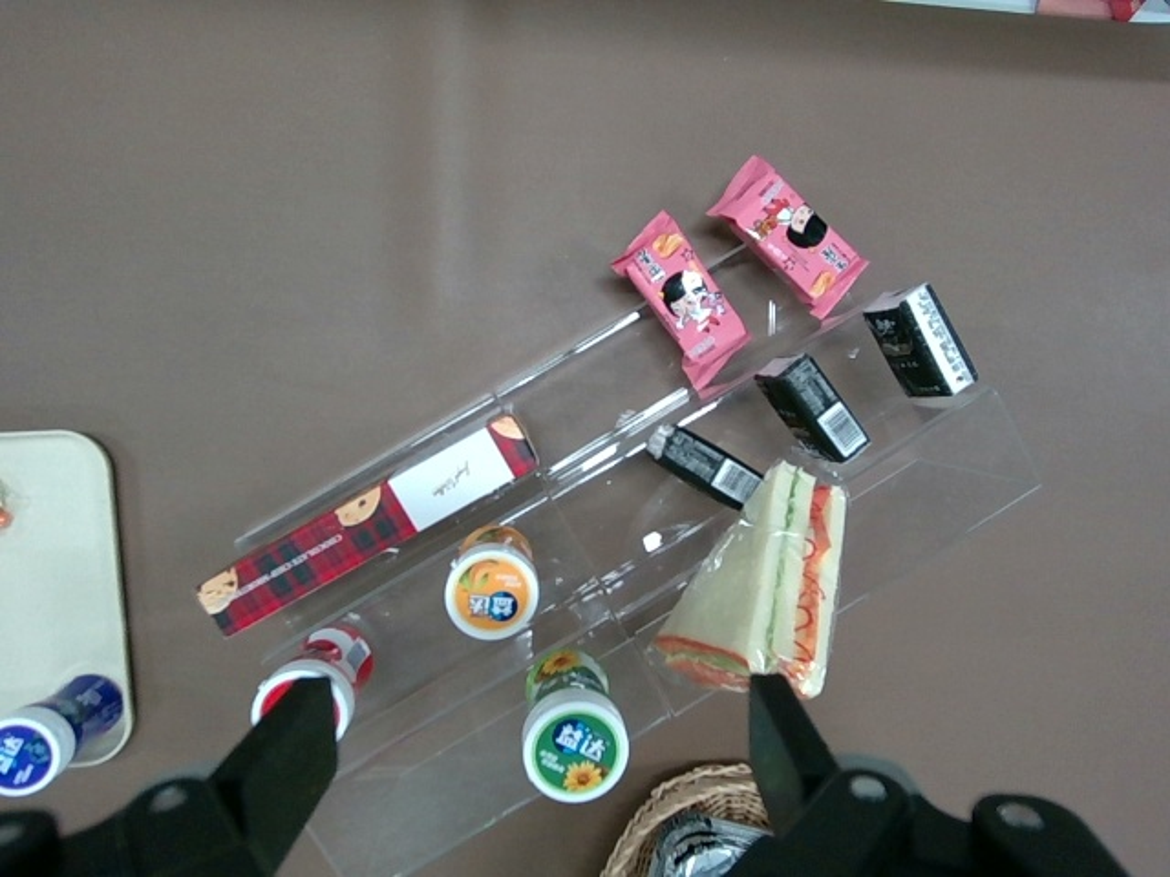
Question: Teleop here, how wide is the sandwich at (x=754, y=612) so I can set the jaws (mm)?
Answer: It's about 81 mm across.

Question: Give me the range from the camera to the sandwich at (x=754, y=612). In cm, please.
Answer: Somewhere near 35.3 cm.

